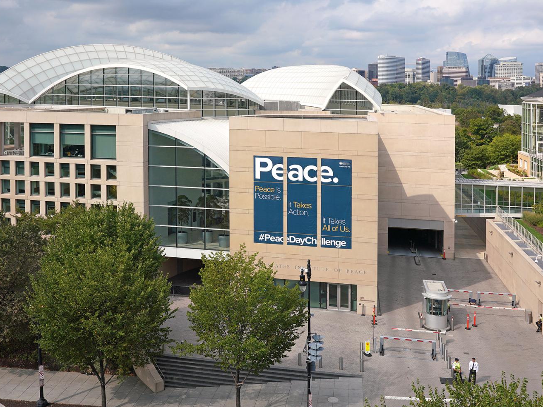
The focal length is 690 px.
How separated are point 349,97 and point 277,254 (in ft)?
128

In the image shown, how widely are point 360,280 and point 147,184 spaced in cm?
1547

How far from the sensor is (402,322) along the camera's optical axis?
39.5m

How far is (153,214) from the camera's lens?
4588 cm

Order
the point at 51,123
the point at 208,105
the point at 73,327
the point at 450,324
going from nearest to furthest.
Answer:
the point at 73,327
the point at 450,324
the point at 51,123
the point at 208,105

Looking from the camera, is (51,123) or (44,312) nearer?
(44,312)

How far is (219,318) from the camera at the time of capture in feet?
91.5

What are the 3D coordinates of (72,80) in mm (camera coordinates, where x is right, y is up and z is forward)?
(-17259, 10726, 59006)

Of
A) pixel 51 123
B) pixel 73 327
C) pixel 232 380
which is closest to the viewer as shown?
pixel 73 327

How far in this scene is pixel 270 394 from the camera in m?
31.0

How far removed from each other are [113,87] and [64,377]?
3125cm

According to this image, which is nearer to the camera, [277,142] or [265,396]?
[265,396]

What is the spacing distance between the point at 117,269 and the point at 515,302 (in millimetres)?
26442

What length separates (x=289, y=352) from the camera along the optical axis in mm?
34425

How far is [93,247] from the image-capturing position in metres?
31.9

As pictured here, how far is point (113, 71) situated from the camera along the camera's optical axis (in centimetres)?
5797

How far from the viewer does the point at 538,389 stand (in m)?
29.8

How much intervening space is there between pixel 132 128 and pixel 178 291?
37.1 ft

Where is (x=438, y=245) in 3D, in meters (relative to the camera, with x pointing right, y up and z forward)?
(14.06, -3.58, 58.29)

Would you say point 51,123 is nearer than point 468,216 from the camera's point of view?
Yes

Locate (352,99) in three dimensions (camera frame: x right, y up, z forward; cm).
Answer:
(904, 1159, 7690)

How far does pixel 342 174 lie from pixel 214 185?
891 centimetres

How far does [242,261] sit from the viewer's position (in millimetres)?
28817
